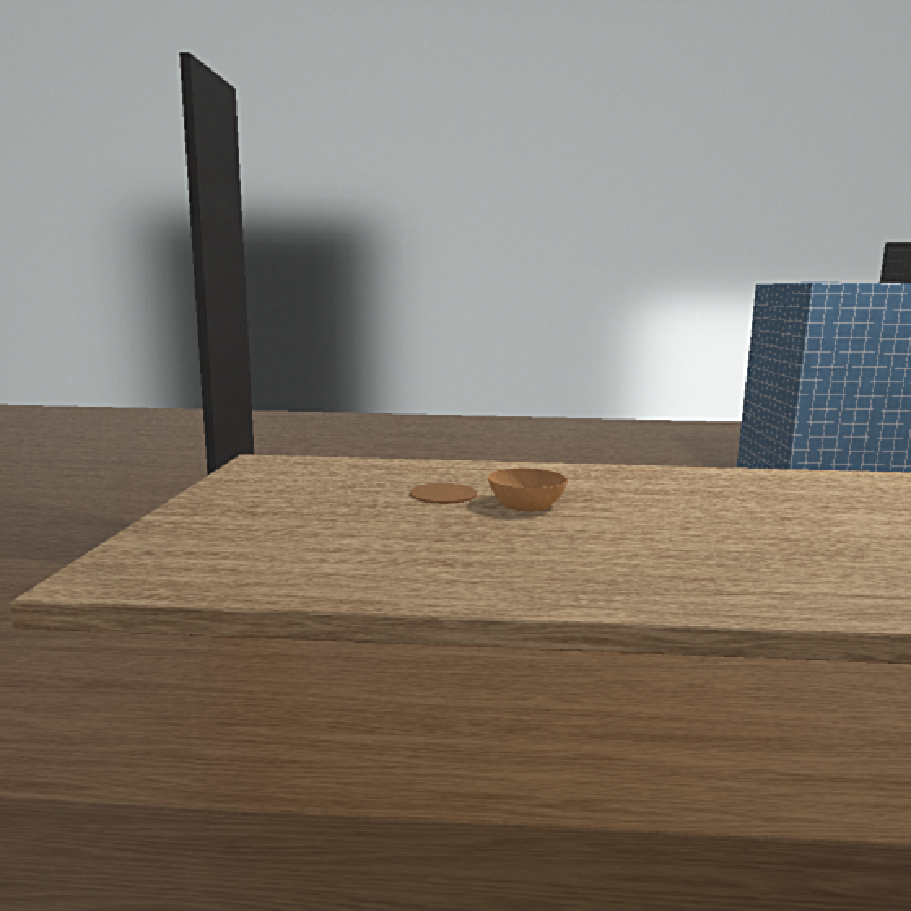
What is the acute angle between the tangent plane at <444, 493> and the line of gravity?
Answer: Roughly 89 deg
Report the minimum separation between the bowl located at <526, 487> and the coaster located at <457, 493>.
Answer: Roughly 33 millimetres
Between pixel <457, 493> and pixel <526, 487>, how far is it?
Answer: Roughly 104 millimetres
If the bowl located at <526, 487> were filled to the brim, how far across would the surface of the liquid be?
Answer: Roughly 112 millimetres
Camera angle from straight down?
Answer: Roughly 77 deg
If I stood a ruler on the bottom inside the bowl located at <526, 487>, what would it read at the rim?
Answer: Roughly 36 millimetres
